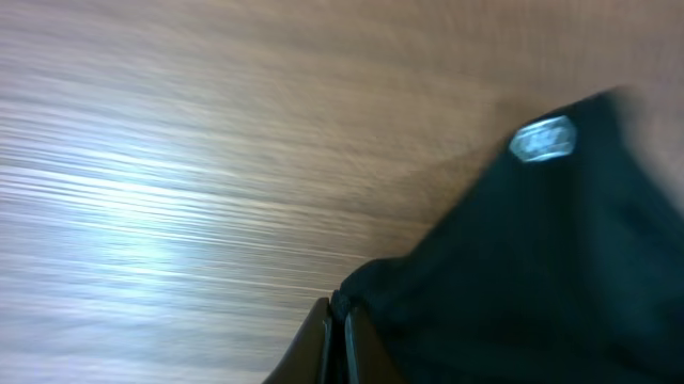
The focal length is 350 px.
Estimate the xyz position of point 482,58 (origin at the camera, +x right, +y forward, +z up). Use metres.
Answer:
(0.072, 0.178, 0.070)

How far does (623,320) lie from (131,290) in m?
0.223

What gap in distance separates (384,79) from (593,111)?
110 mm

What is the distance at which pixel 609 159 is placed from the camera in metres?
0.174

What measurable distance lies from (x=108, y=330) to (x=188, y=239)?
0.046m

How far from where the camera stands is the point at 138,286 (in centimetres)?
14.1

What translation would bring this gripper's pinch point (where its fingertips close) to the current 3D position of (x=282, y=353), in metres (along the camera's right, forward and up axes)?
(-0.024, 0.047, -0.032)

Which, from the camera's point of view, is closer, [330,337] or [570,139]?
[330,337]

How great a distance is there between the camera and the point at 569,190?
0.554ft

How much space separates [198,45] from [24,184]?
0.095 metres

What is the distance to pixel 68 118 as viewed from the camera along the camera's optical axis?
150 millimetres

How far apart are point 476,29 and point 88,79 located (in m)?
0.190

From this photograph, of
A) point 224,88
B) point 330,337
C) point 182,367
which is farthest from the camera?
point 224,88

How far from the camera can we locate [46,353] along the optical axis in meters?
0.132

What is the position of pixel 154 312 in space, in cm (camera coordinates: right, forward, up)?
(-7.6, 14.0, -4.8)

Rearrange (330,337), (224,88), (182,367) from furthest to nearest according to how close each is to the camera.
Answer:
(224,88) → (182,367) → (330,337)

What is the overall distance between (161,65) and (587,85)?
0.215 meters

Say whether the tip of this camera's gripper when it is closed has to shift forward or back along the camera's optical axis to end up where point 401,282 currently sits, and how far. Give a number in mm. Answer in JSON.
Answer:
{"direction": "forward", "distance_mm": 58}

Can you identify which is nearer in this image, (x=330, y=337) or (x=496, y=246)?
(x=330, y=337)

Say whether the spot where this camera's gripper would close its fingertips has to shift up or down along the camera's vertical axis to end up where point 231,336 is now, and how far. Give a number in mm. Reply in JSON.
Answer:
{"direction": "down", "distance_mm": 25}

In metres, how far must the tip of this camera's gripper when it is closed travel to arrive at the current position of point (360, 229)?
0.063

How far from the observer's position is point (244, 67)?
0.535ft

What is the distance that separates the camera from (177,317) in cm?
14.0

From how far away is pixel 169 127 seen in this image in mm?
154

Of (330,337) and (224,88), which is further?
(224,88)

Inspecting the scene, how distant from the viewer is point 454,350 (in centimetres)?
15.6

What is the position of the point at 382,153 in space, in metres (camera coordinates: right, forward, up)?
(0.019, 0.163, 0.019)
